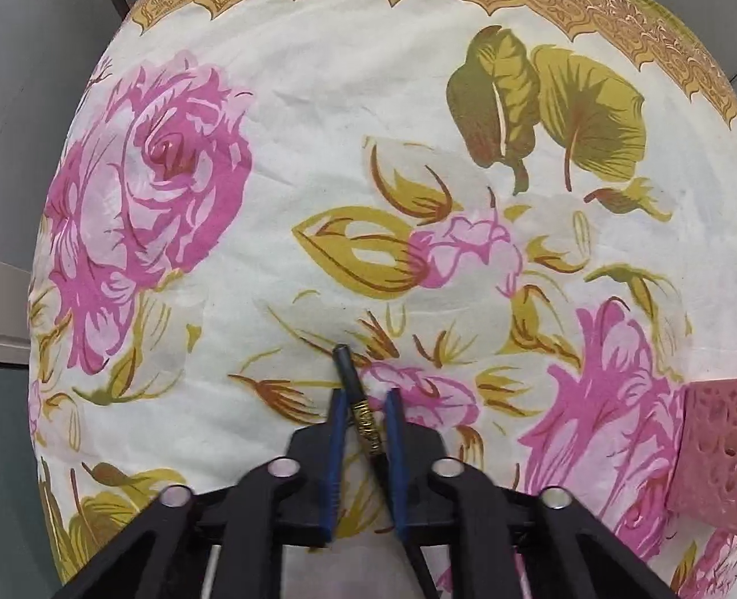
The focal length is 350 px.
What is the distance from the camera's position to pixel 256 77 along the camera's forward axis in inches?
5.80

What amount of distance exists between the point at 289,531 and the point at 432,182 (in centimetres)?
13.1

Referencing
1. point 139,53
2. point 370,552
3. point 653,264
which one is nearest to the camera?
point 370,552

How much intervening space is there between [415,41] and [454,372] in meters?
0.168

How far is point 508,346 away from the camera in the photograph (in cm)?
12.7

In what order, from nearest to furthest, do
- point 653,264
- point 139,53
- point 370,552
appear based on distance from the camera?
1. point 370,552
2. point 653,264
3. point 139,53

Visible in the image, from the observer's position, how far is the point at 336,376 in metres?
0.126

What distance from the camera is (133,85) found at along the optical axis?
14.8 centimetres

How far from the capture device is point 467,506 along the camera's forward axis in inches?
2.48

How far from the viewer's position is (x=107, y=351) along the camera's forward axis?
12.7 centimetres

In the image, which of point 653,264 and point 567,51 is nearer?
point 653,264

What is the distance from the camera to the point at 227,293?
0.131 metres

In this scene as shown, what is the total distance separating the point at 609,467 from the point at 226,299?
179 millimetres

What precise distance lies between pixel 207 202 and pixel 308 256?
0.053 meters

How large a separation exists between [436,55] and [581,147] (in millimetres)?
88

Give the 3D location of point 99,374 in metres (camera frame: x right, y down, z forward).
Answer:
(-0.124, 0.033, 0.125)

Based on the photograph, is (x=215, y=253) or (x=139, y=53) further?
(x=139, y=53)

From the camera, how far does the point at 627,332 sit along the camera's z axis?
127 mm

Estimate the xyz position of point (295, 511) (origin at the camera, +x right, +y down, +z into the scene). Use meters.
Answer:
(-0.016, 0.047, 0.067)

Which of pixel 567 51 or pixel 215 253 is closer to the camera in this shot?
pixel 215 253

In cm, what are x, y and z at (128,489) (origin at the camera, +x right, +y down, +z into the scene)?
(-10.9, 8.4, 11.4)

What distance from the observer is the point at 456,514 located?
65 mm

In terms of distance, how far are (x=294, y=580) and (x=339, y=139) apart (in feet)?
0.618
